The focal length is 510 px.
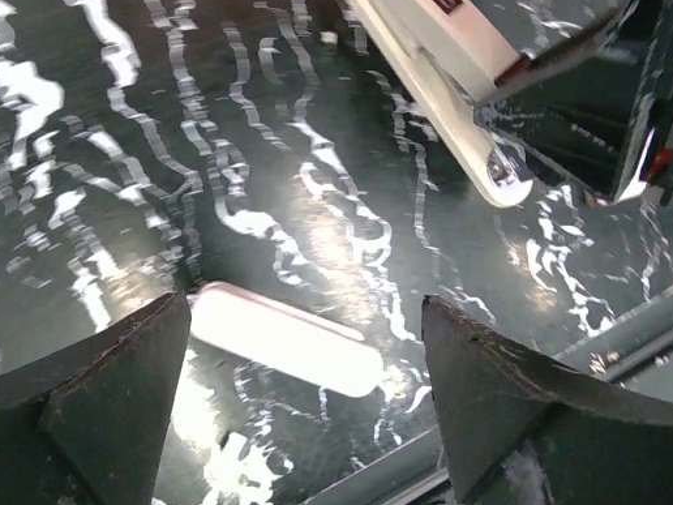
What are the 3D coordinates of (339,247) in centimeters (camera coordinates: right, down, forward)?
(0.2, -0.3, 31.8)

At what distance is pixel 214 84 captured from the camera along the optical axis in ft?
0.95

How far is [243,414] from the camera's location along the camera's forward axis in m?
0.31

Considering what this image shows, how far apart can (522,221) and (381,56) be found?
14.4cm

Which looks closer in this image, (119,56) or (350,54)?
(119,56)

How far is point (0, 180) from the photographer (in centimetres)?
26.4

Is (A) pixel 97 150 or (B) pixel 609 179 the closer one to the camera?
(B) pixel 609 179

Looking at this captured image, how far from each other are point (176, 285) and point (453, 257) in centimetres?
17.6

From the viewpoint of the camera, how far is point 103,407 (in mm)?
88

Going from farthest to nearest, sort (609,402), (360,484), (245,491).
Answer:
(360,484) → (245,491) → (609,402)

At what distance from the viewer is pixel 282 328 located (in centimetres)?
26.6

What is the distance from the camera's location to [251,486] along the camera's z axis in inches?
12.37

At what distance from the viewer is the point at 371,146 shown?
31.8 centimetres

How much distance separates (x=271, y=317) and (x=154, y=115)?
5.25 inches

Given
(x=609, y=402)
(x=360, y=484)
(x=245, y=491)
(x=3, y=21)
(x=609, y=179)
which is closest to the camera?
(x=609, y=402)

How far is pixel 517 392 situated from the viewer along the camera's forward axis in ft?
0.28

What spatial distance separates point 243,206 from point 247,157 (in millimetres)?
29

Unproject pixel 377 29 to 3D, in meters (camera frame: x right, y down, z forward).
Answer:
(0.022, -0.122, 0.275)

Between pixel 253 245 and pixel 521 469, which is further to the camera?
pixel 253 245

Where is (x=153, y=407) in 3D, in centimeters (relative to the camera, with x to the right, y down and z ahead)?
(-4.3, 3.6, 11.7)

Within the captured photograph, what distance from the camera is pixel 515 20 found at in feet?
1.11

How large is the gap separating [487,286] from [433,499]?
0.15 meters

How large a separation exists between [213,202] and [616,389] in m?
0.25
